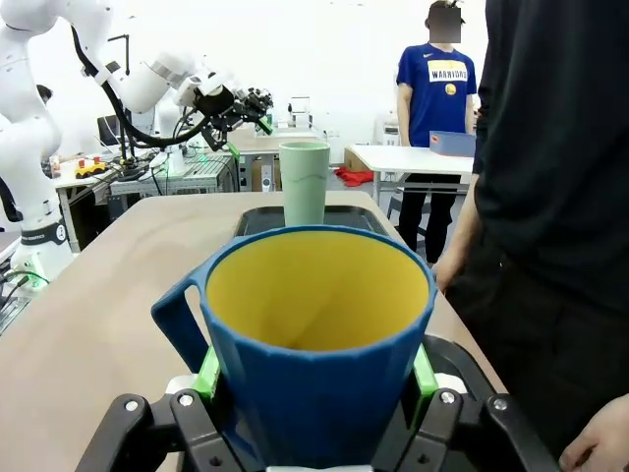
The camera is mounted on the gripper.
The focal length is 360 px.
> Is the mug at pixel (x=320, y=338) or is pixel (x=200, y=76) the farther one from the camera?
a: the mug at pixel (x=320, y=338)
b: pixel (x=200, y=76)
b
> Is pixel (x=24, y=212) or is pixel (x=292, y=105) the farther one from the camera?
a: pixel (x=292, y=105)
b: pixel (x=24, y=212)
a
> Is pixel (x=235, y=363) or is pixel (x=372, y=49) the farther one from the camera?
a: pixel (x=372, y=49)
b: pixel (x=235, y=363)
a
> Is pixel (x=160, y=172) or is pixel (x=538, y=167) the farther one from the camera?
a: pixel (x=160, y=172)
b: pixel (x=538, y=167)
a
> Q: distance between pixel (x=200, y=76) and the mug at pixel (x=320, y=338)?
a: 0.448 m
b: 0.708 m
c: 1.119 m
b
